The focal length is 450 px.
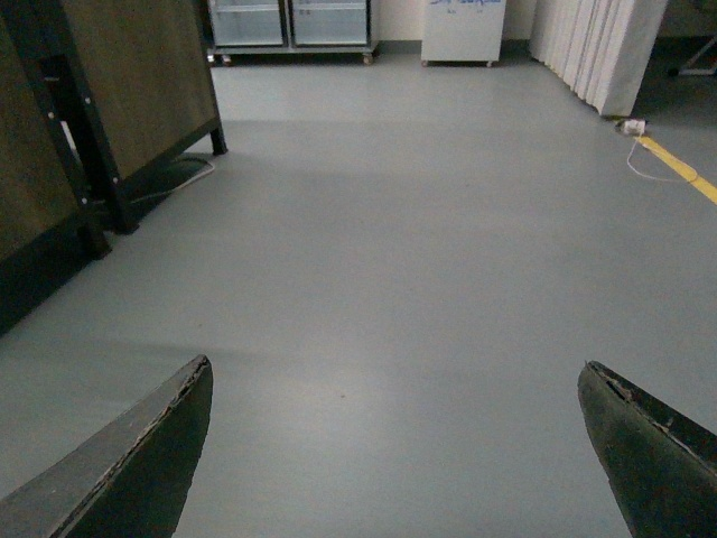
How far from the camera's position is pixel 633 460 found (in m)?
0.082

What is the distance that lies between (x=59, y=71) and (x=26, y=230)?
38.5cm

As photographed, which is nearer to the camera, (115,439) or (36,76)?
(115,439)

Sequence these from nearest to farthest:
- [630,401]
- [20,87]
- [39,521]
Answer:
1. [39,521]
2. [630,401]
3. [20,87]

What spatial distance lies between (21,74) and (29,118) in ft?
0.279

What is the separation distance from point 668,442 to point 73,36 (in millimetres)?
1323

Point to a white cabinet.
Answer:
(462, 31)

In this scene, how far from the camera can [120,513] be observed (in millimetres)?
68

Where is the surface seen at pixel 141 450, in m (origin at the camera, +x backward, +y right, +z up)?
(-0.072, -0.035, -0.028)

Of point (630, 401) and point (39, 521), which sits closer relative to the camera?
point (39, 521)

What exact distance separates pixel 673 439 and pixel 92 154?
4.378 feet

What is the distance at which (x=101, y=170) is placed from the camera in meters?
1.161

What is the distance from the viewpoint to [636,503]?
82 mm

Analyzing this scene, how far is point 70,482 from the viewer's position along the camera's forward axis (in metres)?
0.063

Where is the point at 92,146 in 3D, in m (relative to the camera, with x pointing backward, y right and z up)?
(-1.121, -0.676, 0.325)

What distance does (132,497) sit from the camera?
70 mm

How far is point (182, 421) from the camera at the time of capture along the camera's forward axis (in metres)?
0.083

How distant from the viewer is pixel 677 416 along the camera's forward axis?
0.260 ft
